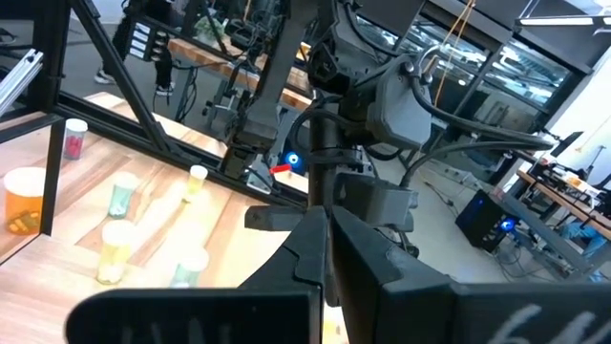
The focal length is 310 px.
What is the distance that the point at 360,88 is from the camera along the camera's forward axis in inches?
11.01

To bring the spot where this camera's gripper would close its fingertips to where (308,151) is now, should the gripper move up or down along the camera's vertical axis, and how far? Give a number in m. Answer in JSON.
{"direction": "up", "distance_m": 0.037}

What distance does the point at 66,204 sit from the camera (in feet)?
1.345

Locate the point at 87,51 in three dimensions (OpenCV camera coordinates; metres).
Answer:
(-2.053, -1.127, 2.941)

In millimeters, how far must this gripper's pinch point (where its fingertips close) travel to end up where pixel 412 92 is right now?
185

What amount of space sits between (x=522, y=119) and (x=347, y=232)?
16.726ft

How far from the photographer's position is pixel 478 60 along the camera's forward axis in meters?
3.996

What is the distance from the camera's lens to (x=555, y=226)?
3106mm

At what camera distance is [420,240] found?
2665 mm

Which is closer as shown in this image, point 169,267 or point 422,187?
point 169,267

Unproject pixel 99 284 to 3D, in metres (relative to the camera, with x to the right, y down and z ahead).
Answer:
(-0.194, 0.109, 0.294)

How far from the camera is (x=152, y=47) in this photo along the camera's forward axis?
1.544 meters

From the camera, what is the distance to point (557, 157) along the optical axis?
3.470m

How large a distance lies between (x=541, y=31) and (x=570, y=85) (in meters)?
0.809

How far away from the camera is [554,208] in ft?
10.387

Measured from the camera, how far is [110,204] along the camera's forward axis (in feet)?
1.409

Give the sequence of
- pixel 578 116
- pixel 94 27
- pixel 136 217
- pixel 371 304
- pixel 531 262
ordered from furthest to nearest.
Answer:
pixel 578 116 > pixel 531 262 > pixel 94 27 > pixel 136 217 > pixel 371 304

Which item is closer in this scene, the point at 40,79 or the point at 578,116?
the point at 40,79

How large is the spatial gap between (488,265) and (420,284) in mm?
3339

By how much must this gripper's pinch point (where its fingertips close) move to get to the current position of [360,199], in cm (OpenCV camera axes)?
(3.9, 0.7, 16.2)

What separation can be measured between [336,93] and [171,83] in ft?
4.957

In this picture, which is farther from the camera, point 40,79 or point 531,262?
point 531,262

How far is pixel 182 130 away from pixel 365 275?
28.89 inches

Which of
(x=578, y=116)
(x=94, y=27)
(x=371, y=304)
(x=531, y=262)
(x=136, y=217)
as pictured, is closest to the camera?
(x=371, y=304)

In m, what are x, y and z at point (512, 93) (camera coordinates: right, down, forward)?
(2.772, -1.011, 4.095)

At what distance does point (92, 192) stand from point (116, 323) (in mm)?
504

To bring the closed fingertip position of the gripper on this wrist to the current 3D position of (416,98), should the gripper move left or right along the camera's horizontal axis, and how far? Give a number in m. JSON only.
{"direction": "right", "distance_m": 0.083}
